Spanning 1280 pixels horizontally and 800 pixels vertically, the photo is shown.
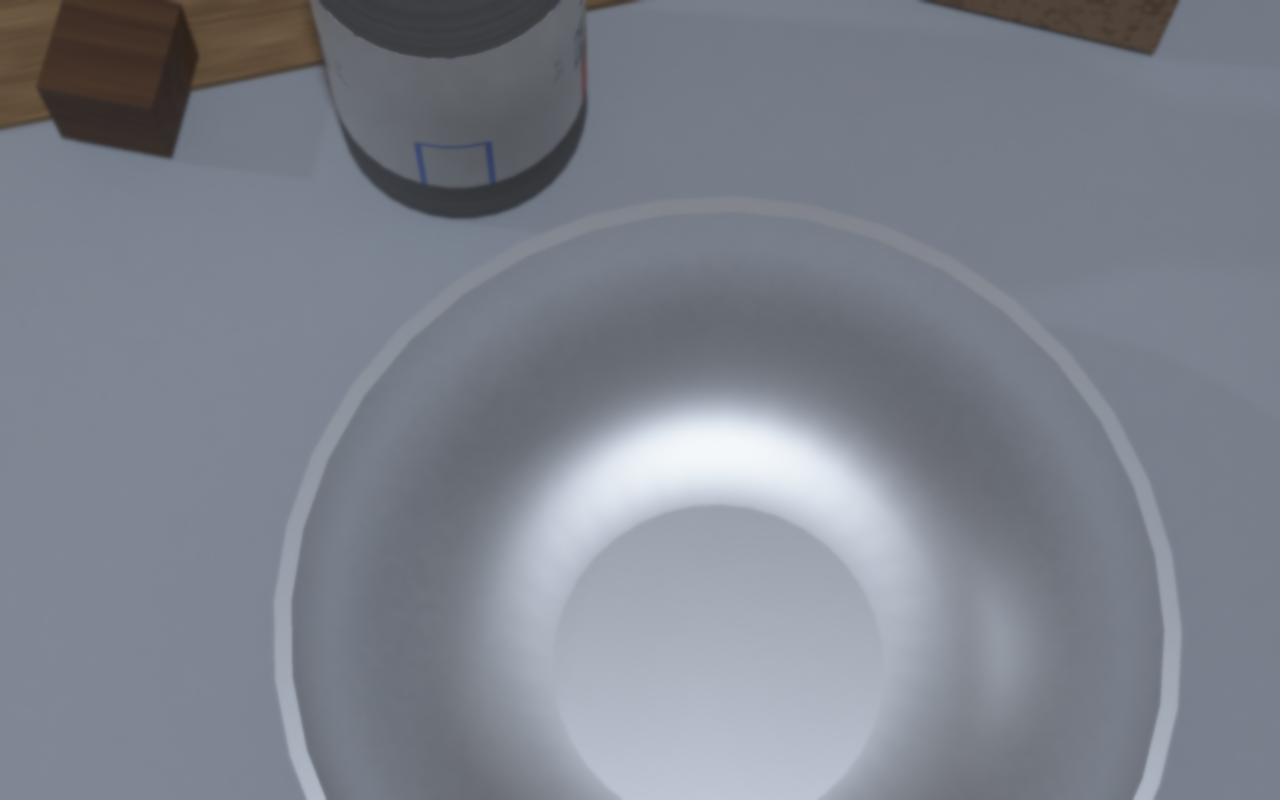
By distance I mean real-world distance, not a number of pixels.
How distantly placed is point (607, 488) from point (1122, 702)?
0.346 feet

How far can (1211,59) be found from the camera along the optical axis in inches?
20.27

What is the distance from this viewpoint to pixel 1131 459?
44.2 centimetres

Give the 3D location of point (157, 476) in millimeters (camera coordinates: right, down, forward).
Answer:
(-93, 15, 484)

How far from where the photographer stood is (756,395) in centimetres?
48.1

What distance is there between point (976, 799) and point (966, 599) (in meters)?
0.038

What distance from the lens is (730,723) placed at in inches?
18.35

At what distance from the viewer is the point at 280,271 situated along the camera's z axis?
49.8 centimetres

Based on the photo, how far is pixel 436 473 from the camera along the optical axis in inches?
18.38

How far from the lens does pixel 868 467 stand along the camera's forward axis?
0.479 metres

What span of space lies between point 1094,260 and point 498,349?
0.124 m

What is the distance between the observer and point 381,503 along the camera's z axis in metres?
0.459

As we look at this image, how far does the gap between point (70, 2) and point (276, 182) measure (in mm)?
53

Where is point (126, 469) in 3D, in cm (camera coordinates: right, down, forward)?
(-10.0, 1.3, 48.4)

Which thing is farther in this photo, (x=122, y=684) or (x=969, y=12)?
(x=969, y=12)
